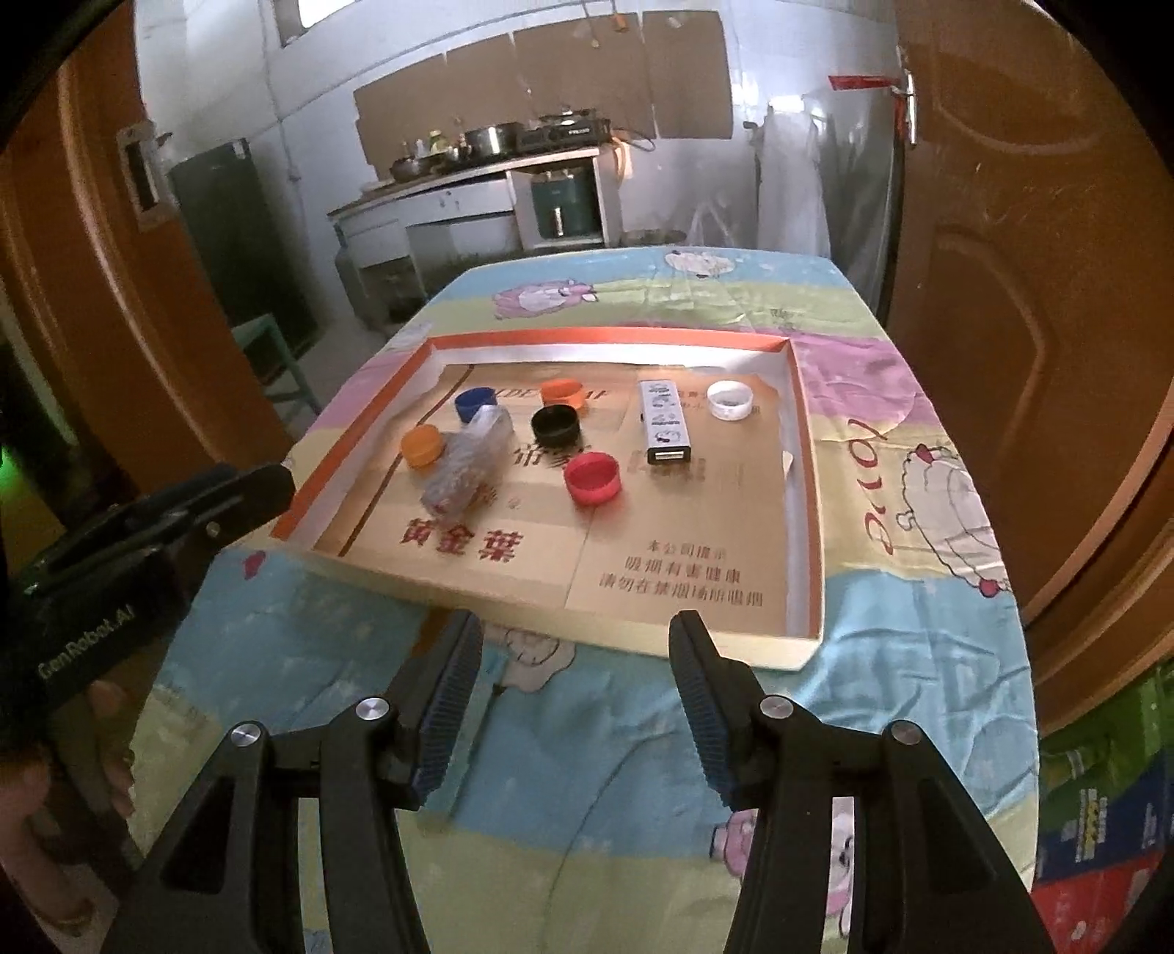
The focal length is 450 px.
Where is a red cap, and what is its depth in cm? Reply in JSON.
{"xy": [593, 475], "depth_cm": 24.9}
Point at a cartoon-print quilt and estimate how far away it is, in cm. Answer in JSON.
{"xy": [577, 826], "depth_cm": 14.2}
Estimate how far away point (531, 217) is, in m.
1.51
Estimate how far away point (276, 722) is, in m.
0.18
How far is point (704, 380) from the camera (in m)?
0.31
